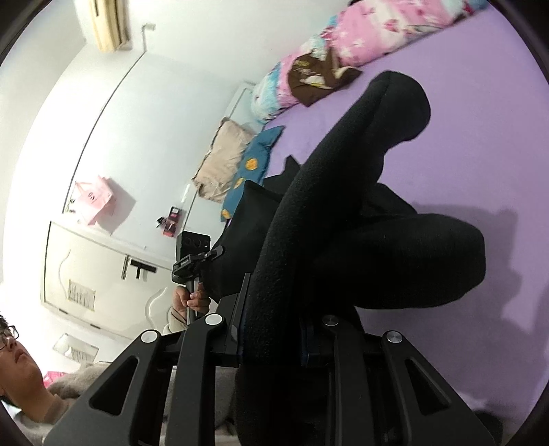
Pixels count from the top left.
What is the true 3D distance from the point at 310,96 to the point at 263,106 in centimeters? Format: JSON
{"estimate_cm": 54.6}
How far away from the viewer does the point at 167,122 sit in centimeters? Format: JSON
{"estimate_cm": 141.0}
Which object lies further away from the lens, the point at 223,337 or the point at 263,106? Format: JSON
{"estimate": "point at 263,106"}
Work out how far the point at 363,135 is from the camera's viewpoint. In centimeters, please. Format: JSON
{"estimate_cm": 7.4}
